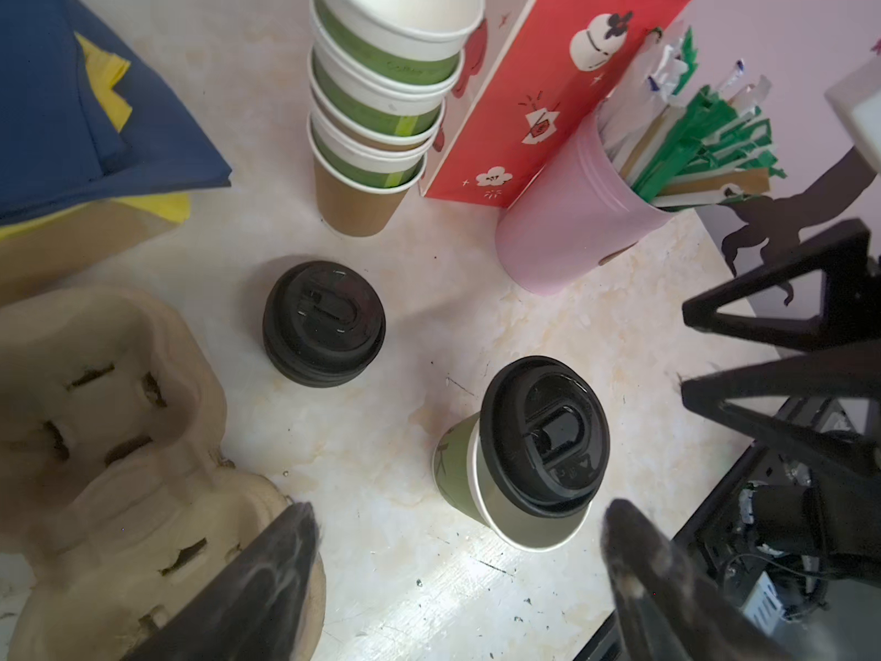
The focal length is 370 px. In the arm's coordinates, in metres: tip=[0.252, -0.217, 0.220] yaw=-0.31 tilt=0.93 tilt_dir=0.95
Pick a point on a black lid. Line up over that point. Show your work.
Black lid: pixel (543, 423)
Going straight down, the gripper lands at: (344, 500)
Offset right in the image ≈ 0.092 m
Offset up in the image ≈ 0.040 m
Image right, in the arm's axes = (cos(yaw), sin(yaw)) = (cos(-0.31), sin(-0.31)) = (0.952, -0.305)
Image up, in the arm's axes = (-sin(yaw), cos(yaw)) = (0.305, 0.952)
Move = offset right × image right + offset up × image up = 0.092 × (0.952, -0.305) + 0.040 × (0.305, 0.952) = (0.100, 0.010) m
New position = tip + move = (0.252, -0.217) + (0.100, 0.010) = (0.352, -0.207) m
Distance to move = √(0.100² + 0.010²) = 0.100 m
Lined up already (within 0.02 m)? 0.100 ≥ 0.02, so no
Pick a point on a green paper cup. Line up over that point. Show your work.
Green paper cup: pixel (403, 37)
Going straight down, the gripper lands at: (344, 500)
Offset right in the image ≈ -0.019 m, ignoring height (the point only appears right of the landing spot because of the viewpoint)
Offset up in the image ≈ 0.190 m
Image right, in the arm's axes = (cos(yaw), sin(yaw)) = (cos(-0.31), sin(-0.31)) = (0.952, -0.305)
Image up, in the arm's axes = (-sin(yaw), cos(yaw)) = (0.305, 0.952)
Move = offset right × image right + offset up × image up = -0.019 × (0.952, -0.305) + 0.190 × (0.305, 0.952) = (0.040, 0.187) m
New position = tip + move = (0.252, -0.217) + (0.040, 0.187) = (0.292, -0.030) m
Distance to move = √(0.040² + 0.187²) = 0.191 m
Lined up already (within 0.02 m)? 0.191 ≥ 0.02, so no
